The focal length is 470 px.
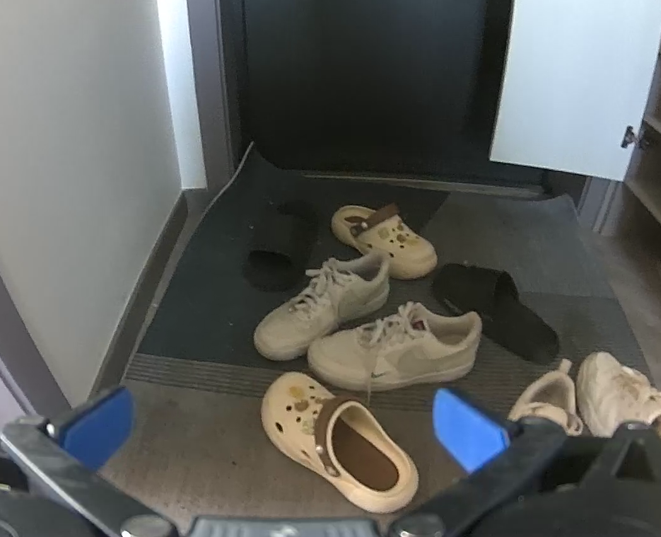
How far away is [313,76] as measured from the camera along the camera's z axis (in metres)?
1.089

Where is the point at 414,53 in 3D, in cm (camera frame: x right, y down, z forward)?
(21.1, -52.3, 104.7)

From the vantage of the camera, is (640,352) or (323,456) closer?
(323,456)

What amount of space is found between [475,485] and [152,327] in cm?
81.3

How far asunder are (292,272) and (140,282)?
0.947 ft

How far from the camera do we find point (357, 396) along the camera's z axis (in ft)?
2.347

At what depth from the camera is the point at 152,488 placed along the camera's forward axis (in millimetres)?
567

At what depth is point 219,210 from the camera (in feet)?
3.453

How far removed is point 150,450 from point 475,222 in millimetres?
874

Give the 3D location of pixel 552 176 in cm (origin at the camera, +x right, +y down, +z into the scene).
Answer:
(64.1, -26.6, 122.3)

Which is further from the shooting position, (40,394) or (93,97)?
(93,97)

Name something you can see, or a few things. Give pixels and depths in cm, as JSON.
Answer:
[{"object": "white wall", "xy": [38, 51], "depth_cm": 43.1}, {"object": "cream clog", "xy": [342, 440], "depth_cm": 59.9}, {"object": "dark doormat", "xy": [543, 254], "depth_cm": 102.4}]

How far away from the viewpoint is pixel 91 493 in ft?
0.209

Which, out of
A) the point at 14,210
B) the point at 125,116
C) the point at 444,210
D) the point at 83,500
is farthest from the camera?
the point at 444,210

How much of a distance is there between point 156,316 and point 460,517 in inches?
33.00

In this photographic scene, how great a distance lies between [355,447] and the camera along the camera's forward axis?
0.599m

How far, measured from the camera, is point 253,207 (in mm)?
1087

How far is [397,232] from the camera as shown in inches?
36.80
